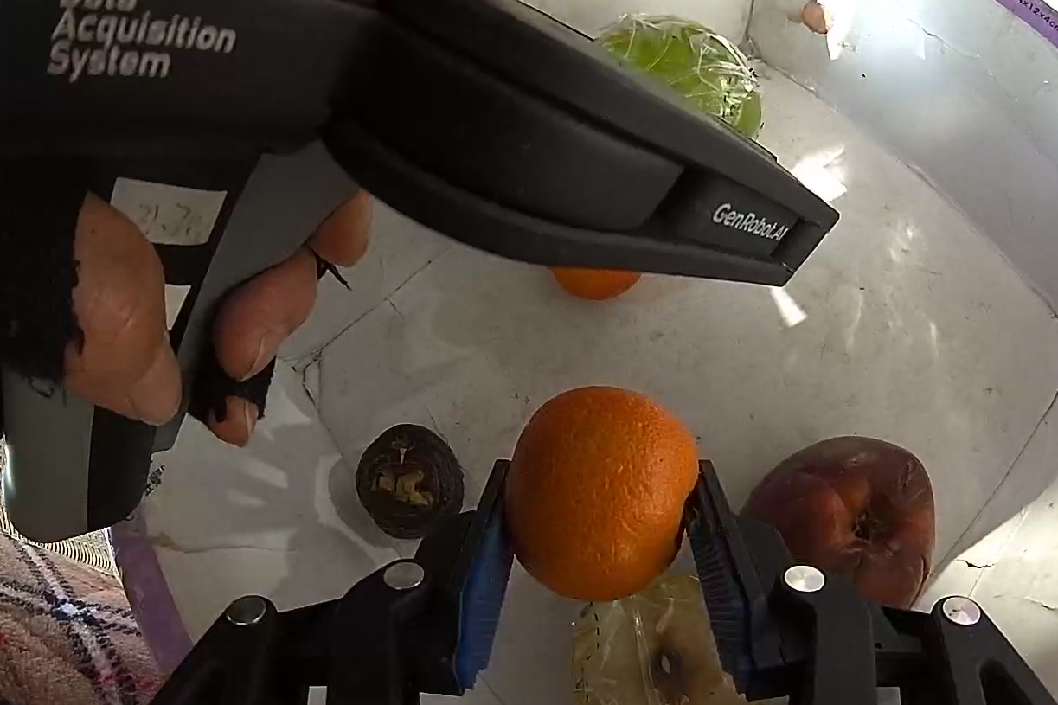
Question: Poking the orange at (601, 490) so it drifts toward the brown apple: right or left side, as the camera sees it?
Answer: left

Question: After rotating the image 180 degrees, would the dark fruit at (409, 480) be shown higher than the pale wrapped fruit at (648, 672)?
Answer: no

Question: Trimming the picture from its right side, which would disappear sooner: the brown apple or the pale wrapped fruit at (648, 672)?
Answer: the brown apple

